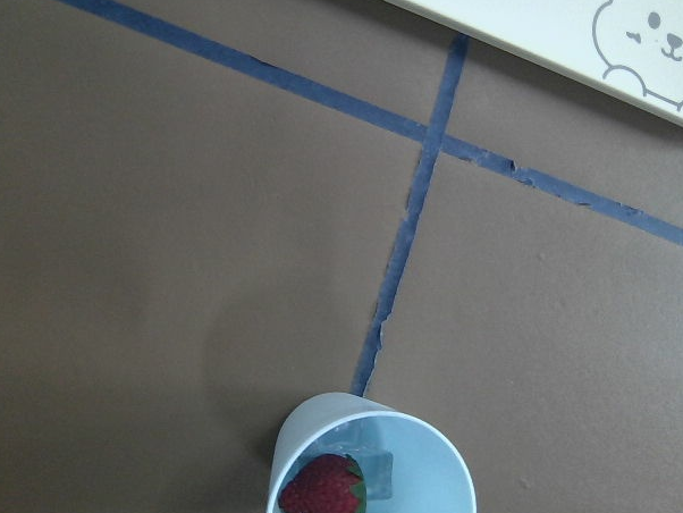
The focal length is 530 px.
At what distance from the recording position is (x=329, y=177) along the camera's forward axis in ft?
0.890

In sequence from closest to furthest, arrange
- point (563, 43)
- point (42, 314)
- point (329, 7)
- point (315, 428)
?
1. point (315, 428)
2. point (42, 314)
3. point (329, 7)
4. point (563, 43)

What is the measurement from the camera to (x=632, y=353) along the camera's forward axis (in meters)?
0.305

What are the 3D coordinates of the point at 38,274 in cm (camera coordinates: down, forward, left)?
(0.8, 24.2, 13.8)

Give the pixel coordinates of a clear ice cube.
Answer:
(378, 472)

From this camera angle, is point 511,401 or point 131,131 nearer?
point 131,131

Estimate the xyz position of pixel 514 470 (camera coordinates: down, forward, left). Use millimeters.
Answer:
(117, 287, -95)

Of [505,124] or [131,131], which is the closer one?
[131,131]

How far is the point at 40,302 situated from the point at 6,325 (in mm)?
17

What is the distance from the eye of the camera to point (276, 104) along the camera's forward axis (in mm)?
267

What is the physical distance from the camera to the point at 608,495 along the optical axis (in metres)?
0.298

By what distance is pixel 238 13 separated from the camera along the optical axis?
0.264 m

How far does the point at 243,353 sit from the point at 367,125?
0.132 m

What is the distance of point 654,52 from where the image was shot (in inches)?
12.37

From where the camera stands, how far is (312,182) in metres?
0.269

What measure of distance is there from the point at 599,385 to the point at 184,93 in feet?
0.900

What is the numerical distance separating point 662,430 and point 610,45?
22.9 cm

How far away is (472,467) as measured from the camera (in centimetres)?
28.2
